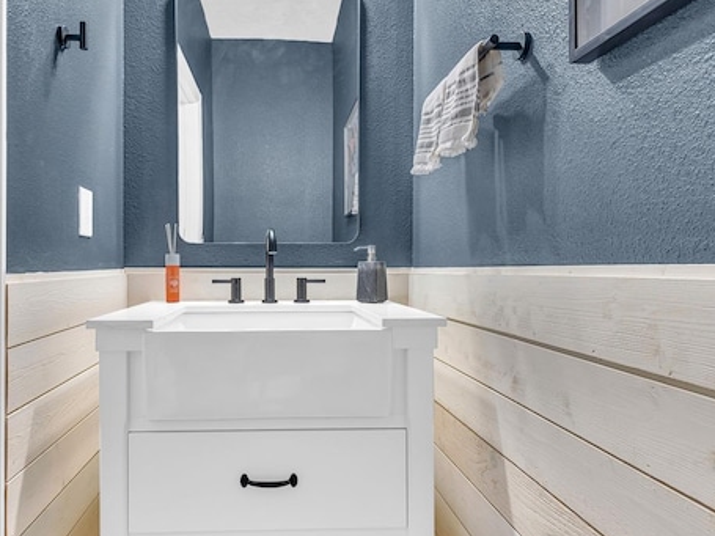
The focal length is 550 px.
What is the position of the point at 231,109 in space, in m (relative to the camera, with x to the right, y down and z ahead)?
(-0.41, -0.51, 1.74)

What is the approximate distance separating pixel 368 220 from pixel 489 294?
0.72 metres

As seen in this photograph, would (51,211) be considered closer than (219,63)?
Yes

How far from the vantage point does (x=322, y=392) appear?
1.07 metres

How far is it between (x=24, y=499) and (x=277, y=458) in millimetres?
459

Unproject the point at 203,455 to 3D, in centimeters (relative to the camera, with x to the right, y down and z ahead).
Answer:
(-30, 36, 103)

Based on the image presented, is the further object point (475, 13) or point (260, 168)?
point (260, 168)

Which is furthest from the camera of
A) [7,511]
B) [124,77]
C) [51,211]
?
[124,77]

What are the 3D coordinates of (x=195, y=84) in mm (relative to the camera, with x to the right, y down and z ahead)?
(-524, -594, 1721)

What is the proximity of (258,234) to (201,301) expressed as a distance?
11.0 inches

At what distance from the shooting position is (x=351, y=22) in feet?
5.92

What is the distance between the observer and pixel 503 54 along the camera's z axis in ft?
3.75

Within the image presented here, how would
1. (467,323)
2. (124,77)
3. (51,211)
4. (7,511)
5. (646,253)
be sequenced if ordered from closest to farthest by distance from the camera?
(646,253) → (7,511) → (51,211) → (467,323) → (124,77)

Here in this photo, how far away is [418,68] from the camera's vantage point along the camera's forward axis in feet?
5.86

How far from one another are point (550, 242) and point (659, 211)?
0.87ft

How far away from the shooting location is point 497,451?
45.0 inches

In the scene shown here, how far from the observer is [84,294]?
49.8 inches

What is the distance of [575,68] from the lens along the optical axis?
898mm

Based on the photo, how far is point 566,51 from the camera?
36.5 inches

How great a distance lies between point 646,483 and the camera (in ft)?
2.29

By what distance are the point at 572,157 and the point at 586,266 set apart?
18 cm

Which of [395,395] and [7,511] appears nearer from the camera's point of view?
[7,511]

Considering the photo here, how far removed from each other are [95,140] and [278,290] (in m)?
0.70
